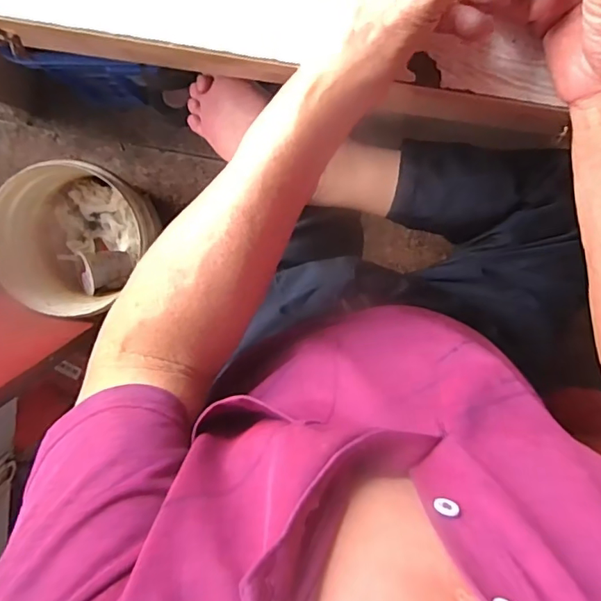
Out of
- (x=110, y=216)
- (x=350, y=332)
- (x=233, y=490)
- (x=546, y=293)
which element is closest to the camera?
(x=233, y=490)

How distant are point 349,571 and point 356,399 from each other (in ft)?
0.445

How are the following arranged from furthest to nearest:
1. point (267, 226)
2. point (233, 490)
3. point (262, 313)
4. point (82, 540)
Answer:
1. point (262, 313)
2. point (267, 226)
3. point (233, 490)
4. point (82, 540)

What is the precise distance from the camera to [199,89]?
560mm

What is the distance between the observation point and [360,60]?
0.265 meters

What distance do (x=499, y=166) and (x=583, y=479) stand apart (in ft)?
1.183

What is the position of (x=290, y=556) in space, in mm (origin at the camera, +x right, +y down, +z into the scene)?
(-4, 101, 203)

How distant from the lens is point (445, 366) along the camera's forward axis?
1.166ft

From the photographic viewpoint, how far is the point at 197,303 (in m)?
0.326

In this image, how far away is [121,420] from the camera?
0.289 meters

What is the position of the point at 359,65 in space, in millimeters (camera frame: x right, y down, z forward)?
(31, -125, 267)

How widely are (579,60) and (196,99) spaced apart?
0.401m

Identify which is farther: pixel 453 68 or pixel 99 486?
pixel 453 68

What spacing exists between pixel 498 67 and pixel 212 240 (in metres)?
0.227

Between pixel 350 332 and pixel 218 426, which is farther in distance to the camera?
pixel 350 332

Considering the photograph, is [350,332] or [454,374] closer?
[454,374]

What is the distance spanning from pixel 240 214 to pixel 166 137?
848 millimetres

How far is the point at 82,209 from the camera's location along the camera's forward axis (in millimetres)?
1008

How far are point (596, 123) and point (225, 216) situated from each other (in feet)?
0.758

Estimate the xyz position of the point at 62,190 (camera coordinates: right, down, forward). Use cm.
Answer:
(-46.3, -21.4, 97.5)

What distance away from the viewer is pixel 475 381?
0.341 m

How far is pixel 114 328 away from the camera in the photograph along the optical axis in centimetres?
33.1

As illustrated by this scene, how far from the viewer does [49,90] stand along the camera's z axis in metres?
1.020
